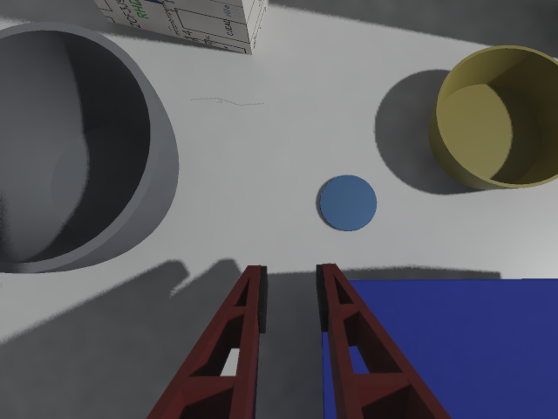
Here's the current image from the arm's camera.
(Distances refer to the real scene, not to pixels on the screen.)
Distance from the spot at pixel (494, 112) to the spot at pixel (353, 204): 7.1 cm
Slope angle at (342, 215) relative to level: 0°
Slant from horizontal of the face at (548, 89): 79°
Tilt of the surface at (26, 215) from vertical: 20°
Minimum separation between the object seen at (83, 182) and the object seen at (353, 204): 5.7 cm
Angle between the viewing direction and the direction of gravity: 10°
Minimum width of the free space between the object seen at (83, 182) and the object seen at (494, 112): 9.4 cm
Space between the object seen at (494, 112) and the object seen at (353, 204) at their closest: 2.9 cm
